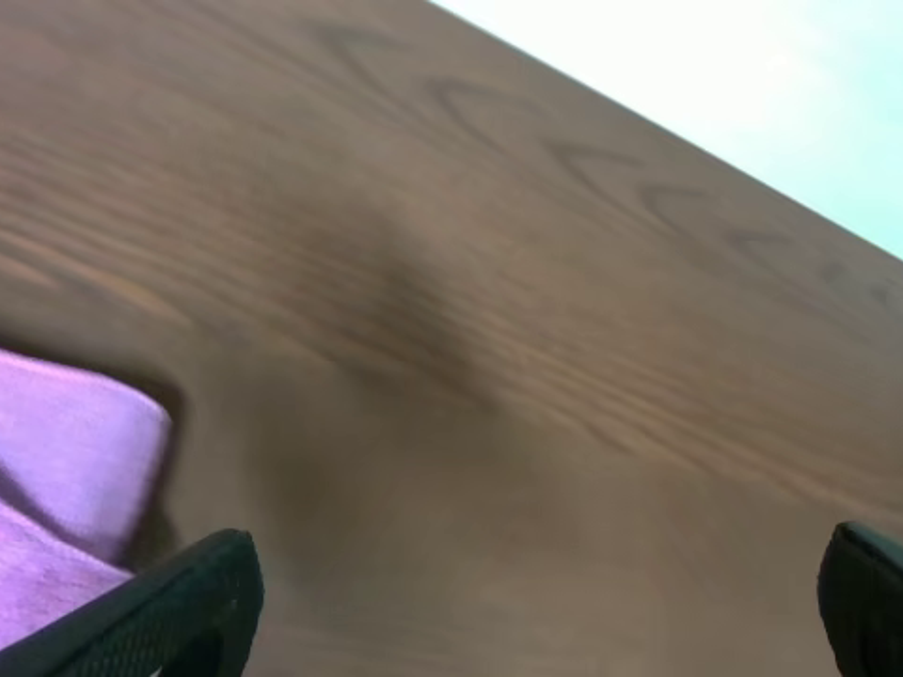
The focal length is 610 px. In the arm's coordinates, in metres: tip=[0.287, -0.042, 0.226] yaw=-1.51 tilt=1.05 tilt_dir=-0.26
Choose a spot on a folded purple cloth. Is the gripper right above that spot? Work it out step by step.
Folded purple cloth: at (27, 478)
Going straight down, the gripper lands at: (271, 633)
Error right in the picture ≈ -0.100 m
Error up in the picture ≈ 0.042 m
Picture right, in the arm's axes = (cos(yaw), sin(yaw)) = (cos(-1.51), sin(-1.51)) = (0.061, -0.998)
Picture up, in the arm's axes = (-sin(yaw), cos(yaw)) = (0.998, 0.061)
Move = error right × picture right + error up × picture up = -0.100 × (0.061, -0.998) + 0.042 × (0.998, 0.061) = (0.036, 0.102) m
Goal = tip + move = (0.287, -0.042) + (0.036, 0.102) = (0.323, 0.060) m
Length of the move = √(0.036² + 0.102²) = 0.108 m
Lined up (within 0.02 m)? 0.108 ≥ 0.02, so no
